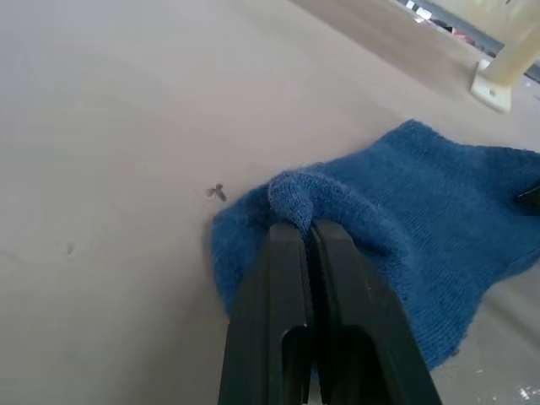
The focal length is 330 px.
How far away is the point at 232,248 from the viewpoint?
10.1 centimetres

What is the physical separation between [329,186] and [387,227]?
0.021 m

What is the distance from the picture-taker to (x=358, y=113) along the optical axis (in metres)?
0.193

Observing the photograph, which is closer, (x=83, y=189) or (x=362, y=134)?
(x=83, y=189)

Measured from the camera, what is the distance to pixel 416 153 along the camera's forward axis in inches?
6.27

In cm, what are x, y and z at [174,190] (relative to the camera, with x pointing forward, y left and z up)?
(11.0, 3.1, 0.4)

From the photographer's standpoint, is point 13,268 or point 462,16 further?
point 462,16

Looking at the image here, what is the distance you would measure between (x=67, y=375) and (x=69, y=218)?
0.134ft

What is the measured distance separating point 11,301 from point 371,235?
0.303ft

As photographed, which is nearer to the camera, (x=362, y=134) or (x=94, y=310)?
(x=94, y=310)

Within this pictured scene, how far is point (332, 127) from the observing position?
171mm

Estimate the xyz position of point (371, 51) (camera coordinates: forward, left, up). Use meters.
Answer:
(0.274, -0.085, 0.126)

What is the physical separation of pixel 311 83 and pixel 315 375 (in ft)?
0.528

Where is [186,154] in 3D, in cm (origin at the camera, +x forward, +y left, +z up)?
(12.1, 3.0, 1.8)

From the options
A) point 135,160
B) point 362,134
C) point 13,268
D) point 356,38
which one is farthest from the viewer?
point 356,38

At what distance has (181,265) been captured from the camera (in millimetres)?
94

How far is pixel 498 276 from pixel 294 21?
216 millimetres

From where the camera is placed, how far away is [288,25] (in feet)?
0.780

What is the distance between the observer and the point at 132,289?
8.5 centimetres

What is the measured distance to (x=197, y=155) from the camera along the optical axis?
0.404ft

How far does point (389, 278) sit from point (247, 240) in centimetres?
4.3

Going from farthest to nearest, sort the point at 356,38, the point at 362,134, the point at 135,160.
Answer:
1. the point at 356,38
2. the point at 362,134
3. the point at 135,160

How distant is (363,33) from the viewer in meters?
0.295
